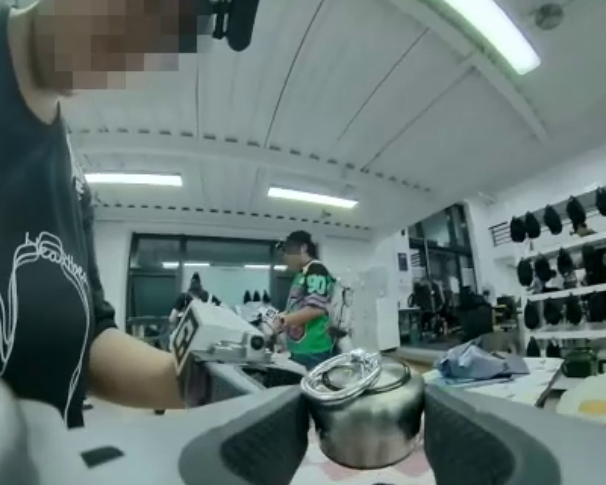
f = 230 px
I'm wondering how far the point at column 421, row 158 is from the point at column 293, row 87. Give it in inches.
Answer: 68.6 inches
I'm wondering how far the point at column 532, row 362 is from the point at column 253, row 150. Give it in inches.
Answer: 117.6 inches
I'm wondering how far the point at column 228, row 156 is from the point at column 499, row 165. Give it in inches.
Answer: 126.8 inches
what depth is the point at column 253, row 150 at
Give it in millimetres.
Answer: 2548 millimetres
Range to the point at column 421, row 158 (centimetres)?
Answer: 256.8 centimetres
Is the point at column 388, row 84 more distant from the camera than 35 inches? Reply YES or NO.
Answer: YES
